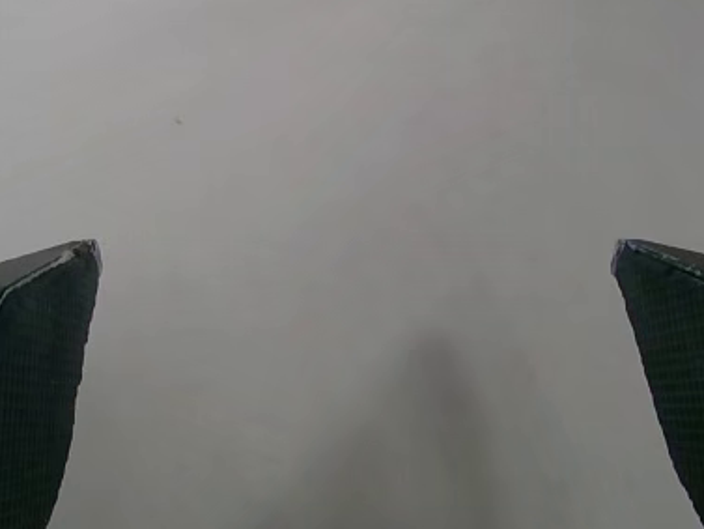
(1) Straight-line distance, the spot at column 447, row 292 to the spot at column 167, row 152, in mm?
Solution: ~68 mm
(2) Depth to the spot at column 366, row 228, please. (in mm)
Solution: ~146 mm
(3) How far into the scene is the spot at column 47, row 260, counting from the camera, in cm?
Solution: ~8.6 cm
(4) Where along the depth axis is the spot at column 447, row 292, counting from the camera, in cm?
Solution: ~13.8 cm
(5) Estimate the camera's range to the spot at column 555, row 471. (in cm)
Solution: ~11.9 cm
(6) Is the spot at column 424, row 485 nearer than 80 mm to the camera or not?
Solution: no
